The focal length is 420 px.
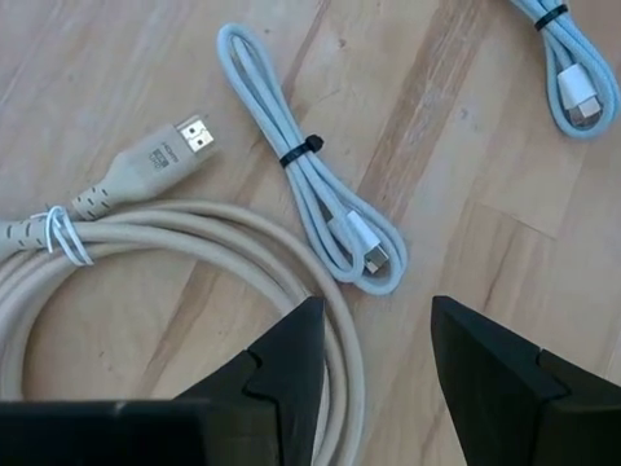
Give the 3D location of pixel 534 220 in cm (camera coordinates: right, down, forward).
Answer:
(10.3, -0.6, 18.5)

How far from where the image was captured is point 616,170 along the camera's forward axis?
0.191 meters

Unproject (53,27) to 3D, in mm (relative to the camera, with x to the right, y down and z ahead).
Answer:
(-101, -81, 171)

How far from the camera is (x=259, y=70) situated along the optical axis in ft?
0.545

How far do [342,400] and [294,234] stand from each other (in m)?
0.070

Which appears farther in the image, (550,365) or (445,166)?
(445,166)

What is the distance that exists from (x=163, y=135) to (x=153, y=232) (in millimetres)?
36

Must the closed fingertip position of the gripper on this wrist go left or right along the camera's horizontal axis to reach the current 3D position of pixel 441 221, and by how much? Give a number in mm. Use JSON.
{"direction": "right", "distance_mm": 41}

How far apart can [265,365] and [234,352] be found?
0.106 metres

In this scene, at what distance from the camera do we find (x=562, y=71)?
180 mm

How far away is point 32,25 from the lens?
0.559 ft

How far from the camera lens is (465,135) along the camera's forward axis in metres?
0.185

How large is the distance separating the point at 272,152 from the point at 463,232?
9.0cm

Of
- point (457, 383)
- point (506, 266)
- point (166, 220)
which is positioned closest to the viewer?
point (457, 383)

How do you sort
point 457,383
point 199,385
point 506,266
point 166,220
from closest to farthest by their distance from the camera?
point 199,385 < point 457,383 < point 166,220 < point 506,266

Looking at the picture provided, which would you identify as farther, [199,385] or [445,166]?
[445,166]

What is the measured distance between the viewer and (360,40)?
0.183 m

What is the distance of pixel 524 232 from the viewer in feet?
0.605

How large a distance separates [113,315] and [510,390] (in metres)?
0.148

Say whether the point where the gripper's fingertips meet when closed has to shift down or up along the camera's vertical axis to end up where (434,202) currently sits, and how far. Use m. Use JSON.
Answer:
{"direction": "up", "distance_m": 0.034}

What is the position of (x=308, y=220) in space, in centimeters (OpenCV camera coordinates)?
(-0.1, -0.5, 16.8)

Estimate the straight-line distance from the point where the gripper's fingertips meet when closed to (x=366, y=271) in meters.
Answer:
0.063

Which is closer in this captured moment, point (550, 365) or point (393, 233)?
point (550, 365)

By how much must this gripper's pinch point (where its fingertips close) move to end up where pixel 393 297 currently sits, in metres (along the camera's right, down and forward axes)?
(0.019, 0.007, 0.068)

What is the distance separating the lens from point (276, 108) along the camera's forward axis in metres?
0.164

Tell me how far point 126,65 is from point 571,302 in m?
0.218

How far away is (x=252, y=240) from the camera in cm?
16.9
